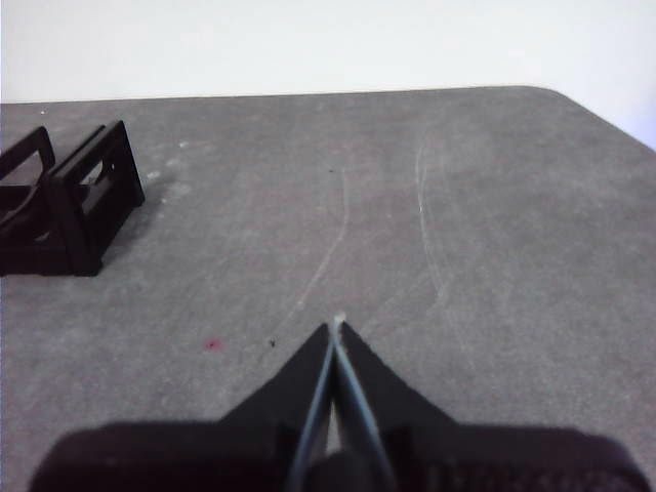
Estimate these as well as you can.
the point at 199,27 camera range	26.1 inches
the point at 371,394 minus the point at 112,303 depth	-9.2 inches
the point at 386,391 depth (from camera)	3.5 inches
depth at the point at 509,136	22.5 inches
